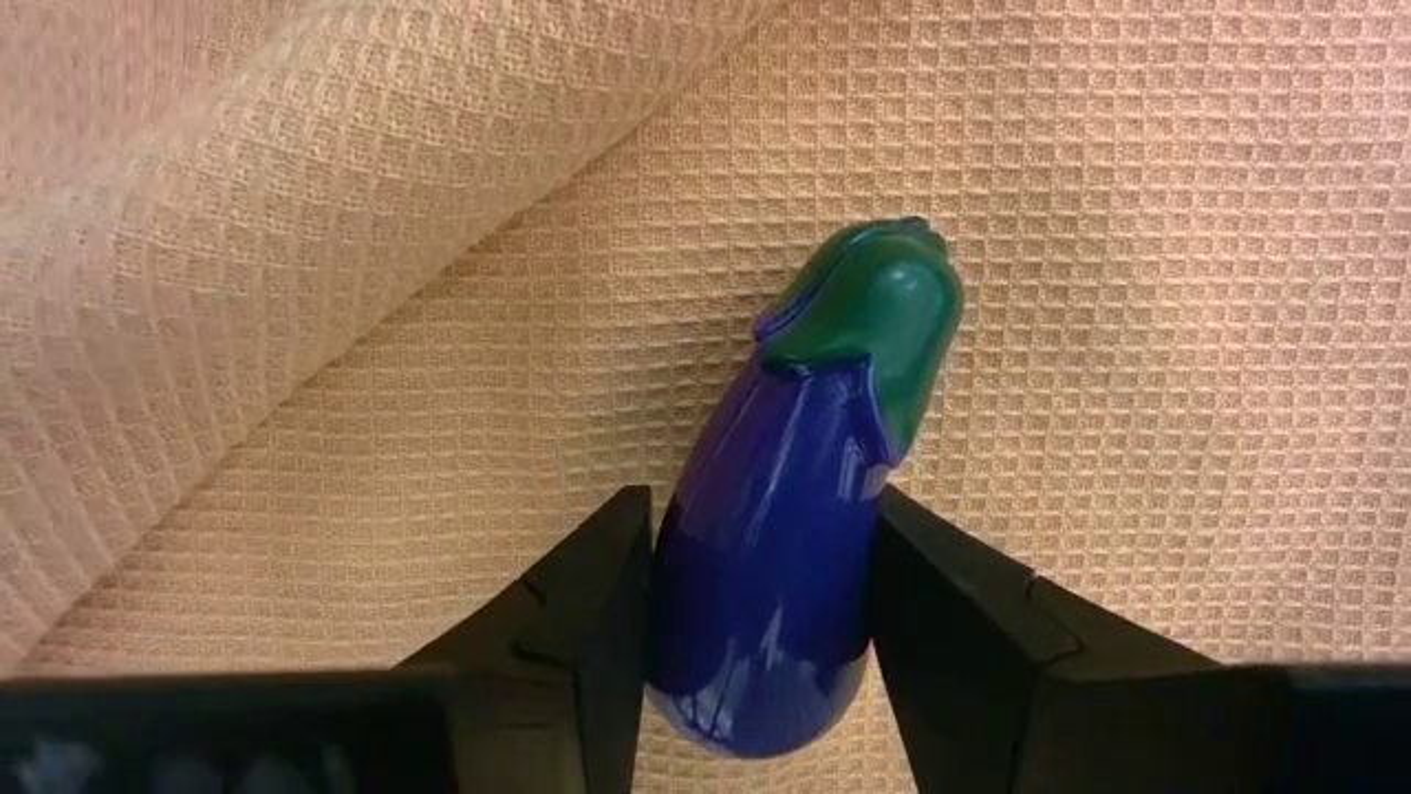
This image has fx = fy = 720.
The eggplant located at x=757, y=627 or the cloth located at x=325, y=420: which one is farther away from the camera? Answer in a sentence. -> The cloth is deeper.
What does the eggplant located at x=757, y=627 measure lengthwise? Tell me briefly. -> Best guess, 0.070 m.
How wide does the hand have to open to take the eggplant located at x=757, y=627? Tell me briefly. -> 0.024 m
